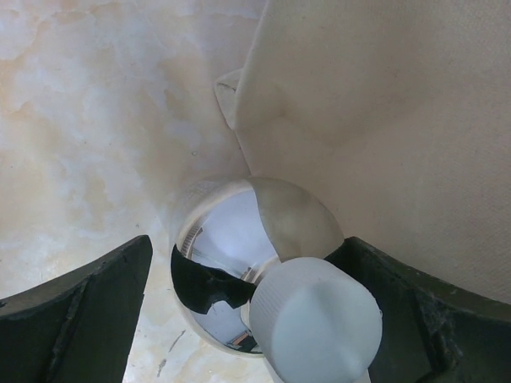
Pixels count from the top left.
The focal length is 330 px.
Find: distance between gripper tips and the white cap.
7.5 cm.
